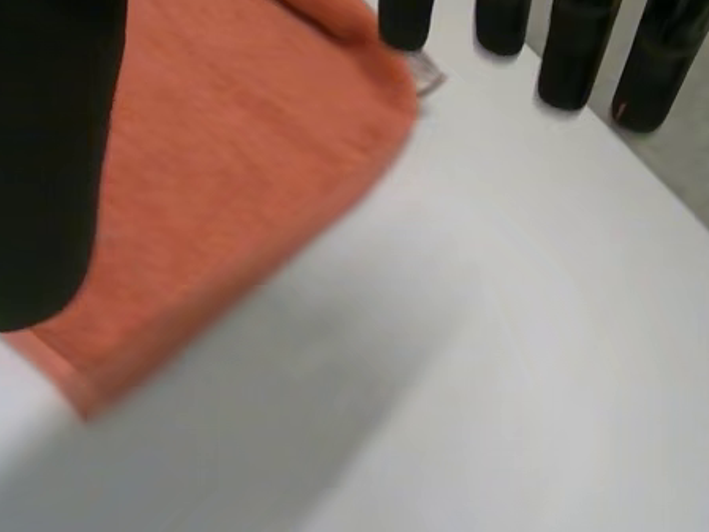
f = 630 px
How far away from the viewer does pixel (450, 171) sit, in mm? 488 mm
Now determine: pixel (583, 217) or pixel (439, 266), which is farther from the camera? Pixel (583, 217)
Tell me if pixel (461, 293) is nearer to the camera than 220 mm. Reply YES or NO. NO
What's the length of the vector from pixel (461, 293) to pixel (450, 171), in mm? 115 mm
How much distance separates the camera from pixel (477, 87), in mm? 580 mm
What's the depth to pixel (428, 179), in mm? 468 mm
